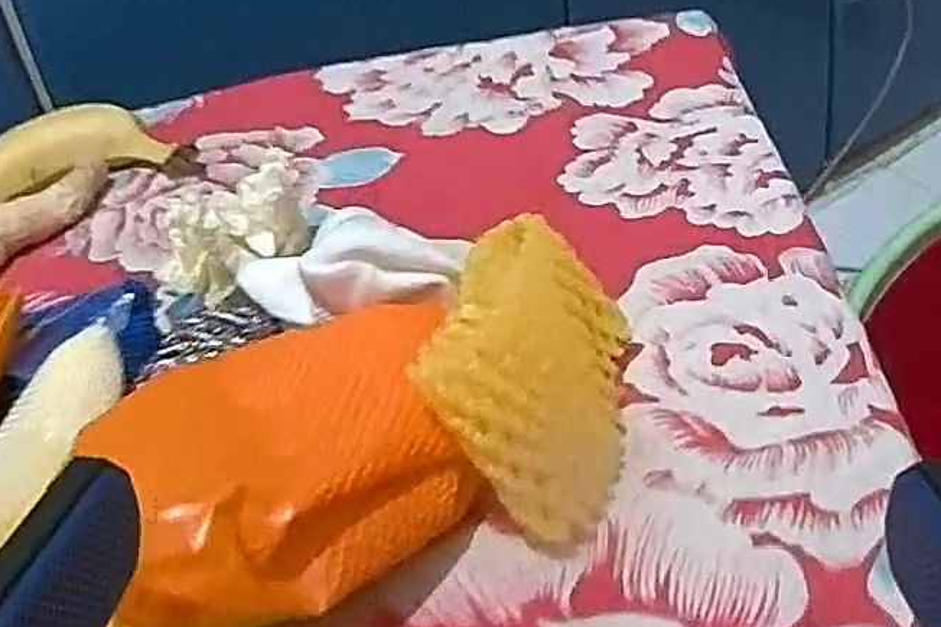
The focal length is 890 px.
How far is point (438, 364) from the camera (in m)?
0.21
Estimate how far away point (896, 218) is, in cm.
113.3
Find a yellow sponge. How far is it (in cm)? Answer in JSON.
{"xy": [523, 359], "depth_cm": 21.6}
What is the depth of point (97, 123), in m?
0.42
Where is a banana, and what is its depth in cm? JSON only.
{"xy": [41, 149], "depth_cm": 41.7}
